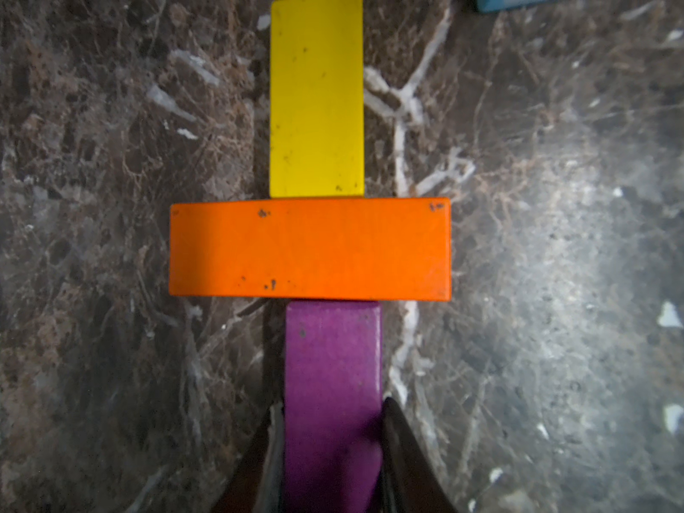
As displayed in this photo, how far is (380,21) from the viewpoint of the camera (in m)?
0.102

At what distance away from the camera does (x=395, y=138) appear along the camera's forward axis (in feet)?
0.332

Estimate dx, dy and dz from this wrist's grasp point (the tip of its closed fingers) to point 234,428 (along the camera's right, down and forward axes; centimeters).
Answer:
(-3.4, 1.1, 0.7)

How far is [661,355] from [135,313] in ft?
0.584

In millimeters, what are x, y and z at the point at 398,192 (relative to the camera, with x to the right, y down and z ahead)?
(19, -21, 101)

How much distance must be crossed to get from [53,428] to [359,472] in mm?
121

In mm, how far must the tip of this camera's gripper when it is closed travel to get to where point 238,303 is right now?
46

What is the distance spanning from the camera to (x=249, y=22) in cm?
10.6

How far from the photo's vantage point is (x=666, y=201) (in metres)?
0.095

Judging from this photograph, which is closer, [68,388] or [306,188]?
[306,188]

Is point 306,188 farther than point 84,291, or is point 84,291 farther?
point 84,291

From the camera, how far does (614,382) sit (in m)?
0.095

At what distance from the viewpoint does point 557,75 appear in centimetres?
9.8

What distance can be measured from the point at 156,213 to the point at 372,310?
0.290ft

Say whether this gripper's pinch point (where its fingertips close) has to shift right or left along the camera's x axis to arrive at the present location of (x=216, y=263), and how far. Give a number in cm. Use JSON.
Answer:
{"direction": "left", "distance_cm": 3.5}

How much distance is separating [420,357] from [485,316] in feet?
0.081

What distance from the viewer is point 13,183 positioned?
0.367 feet

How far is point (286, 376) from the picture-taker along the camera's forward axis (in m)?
0.088

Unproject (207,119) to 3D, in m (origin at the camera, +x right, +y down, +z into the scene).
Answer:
(-0.052, -0.049, 0.106)

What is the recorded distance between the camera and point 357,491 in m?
0.087

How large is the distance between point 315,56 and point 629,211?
109 mm

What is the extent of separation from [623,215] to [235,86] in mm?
138

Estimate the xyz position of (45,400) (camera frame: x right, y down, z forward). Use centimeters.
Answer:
(-11.8, 5.4, 10.9)

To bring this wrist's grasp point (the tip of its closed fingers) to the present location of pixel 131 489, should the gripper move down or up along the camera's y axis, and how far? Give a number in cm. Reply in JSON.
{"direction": "down", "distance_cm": 3.5}
